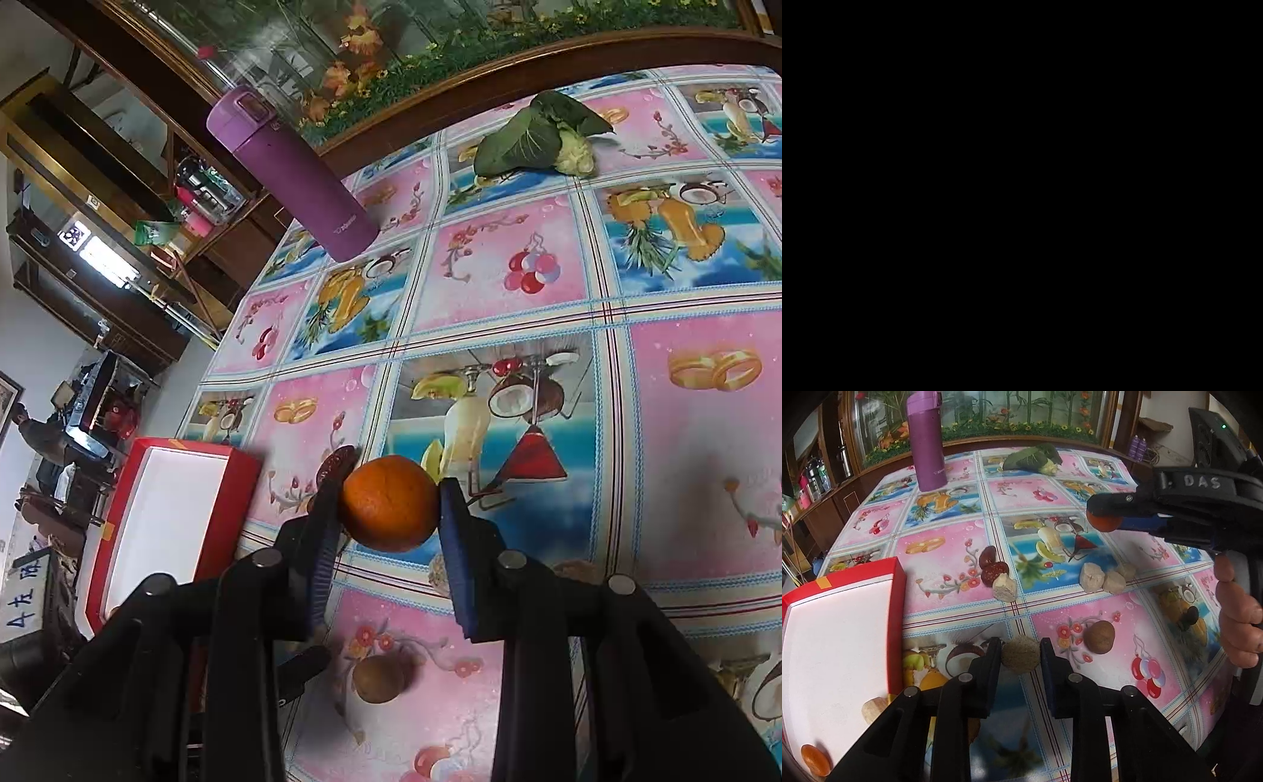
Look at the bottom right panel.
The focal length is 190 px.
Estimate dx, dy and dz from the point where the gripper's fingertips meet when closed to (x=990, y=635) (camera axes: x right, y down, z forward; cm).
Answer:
(-2.4, -0.2, 1.5)

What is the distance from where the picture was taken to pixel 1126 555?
0.213 meters

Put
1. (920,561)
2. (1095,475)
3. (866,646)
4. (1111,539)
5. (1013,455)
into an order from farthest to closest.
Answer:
(1095,475), (1013,455), (1111,539), (920,561), (866,646)

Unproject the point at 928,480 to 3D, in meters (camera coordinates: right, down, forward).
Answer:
(-0.181, -0.225, 0.282)

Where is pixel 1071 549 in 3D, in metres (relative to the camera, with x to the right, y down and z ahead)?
(0.060, -0.054, 0.210)

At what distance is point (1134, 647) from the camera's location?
0.467ft

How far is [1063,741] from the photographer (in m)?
0.099

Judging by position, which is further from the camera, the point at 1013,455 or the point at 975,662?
the point at 1013,455

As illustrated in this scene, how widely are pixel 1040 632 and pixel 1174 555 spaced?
10.96 inches

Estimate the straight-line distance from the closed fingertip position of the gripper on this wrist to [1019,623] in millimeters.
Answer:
25

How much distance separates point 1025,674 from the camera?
0.129m

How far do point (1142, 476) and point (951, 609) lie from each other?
1.695m

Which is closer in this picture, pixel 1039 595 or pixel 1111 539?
pixel 1039 595

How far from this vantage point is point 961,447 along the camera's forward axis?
827 mm

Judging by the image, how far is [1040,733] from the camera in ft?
0.338

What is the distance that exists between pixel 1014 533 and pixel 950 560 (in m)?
0.084

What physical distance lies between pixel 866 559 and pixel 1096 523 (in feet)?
0.928

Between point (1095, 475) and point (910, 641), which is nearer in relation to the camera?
point (910, 641)

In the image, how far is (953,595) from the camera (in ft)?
0.543

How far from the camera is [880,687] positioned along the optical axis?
10.4cm

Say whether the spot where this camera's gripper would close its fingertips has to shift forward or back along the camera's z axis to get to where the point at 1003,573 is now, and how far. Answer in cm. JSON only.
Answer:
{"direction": "forward", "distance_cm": 2.5}

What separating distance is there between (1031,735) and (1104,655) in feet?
0.284

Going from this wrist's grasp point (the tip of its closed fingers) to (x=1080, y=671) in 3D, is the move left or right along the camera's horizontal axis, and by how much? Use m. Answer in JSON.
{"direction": "right", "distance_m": 0.047}

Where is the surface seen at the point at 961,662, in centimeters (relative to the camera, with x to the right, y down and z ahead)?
(-4.6, 5.2, 13.1)

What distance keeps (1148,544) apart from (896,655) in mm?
348

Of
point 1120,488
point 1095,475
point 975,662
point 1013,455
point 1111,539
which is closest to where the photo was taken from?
point 975,662

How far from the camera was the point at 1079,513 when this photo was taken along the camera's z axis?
258 mm
